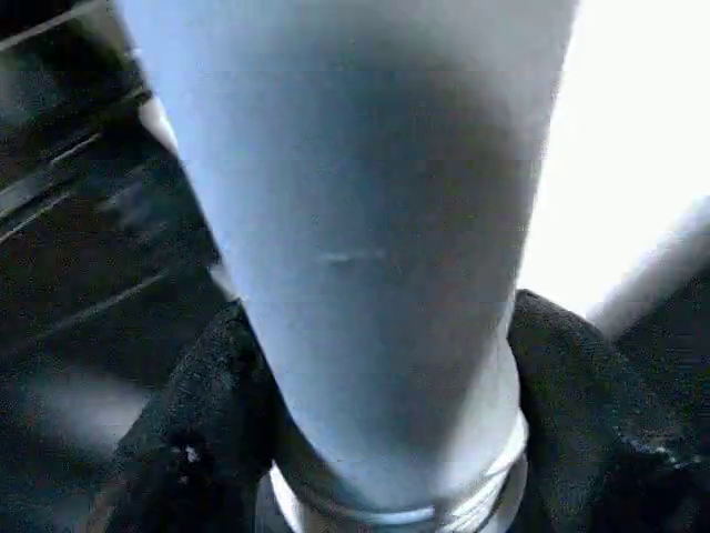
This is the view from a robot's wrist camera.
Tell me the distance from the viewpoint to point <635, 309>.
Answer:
17.2 cm
